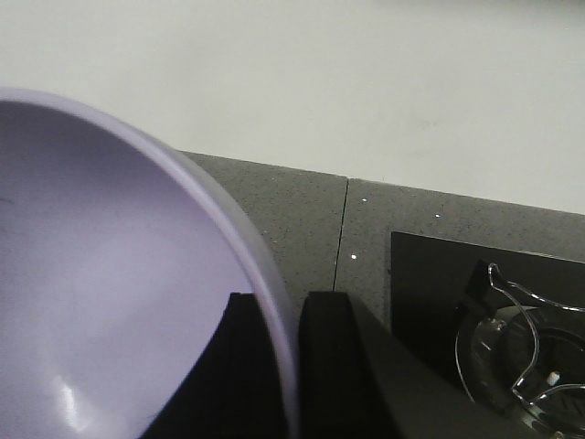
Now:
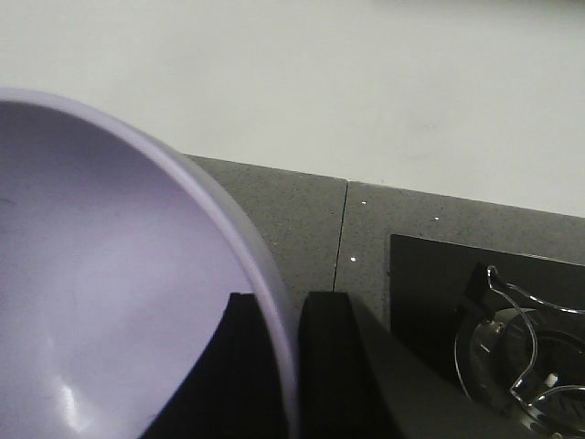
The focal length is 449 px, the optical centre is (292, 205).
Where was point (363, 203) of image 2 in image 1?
[363, 200]
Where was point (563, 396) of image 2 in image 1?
[565, 394]
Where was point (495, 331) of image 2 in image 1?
[497, 329]
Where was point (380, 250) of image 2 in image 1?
[381, 247]
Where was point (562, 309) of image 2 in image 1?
[564, 307]
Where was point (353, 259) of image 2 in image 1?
[353, 256]
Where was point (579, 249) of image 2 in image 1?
[580, 246]
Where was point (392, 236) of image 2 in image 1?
[393, 233]
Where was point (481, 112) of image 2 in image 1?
[482, 109]
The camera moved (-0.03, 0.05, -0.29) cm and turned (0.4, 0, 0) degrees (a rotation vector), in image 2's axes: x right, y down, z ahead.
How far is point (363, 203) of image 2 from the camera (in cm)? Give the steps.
Same point in image 1: (363, 200)
Lens distortion: small
With the camera's turn undone = (363, 200) rotated by (-0.4, 0, 0) degrees = (363, 203)
Shift in x = 363 - 363 = 0 px, too small to triangulate
Depth ≈ 61.9 cm
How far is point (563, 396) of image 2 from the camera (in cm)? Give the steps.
Same point in image 1: (565, 394)
Lens distortion: small
With the camera's turn undone = (565, 394) rotated by (-0.4, 0, 0) degrees = (566, 398)
Shift in x = 566 - 563 = 3 px, too small to triangulate
Depth ≈ 37.3 cm
